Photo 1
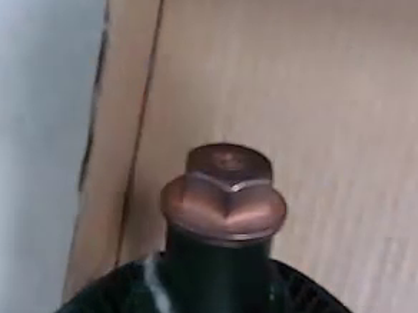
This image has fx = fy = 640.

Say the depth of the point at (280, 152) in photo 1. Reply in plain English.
Relative to the camera, the point at (280, 152) in photo 1 sits at a depth of 15 centimeters.
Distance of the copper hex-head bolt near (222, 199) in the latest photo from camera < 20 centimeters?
Yes.
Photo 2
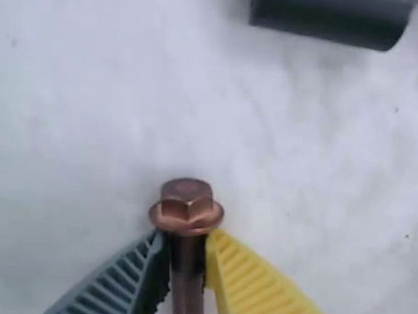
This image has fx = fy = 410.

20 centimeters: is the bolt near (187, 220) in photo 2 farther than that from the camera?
No.
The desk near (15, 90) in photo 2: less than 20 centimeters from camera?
Yes.
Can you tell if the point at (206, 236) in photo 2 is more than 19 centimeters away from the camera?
No.
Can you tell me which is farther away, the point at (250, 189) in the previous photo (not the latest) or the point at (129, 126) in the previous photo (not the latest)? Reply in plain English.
Seen from the camera, of the point at (250, 189) in the previous photo (not the latest) and the point at (129, 126) in the previous photo (not the latest) the further one is the point at (129, 126) in the previous photo (not the latest).
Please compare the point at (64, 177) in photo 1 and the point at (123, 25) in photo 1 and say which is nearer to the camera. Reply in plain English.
Between the point at (64, 177) in photo 1 and the point at (123, 25) in photo 1, the one more in the foreground is the point at (123, 25) in photo 1.
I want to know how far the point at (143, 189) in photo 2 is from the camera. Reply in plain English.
The point at (143, 189) in photo 2 appears at a camera distance of 12 centimeters.
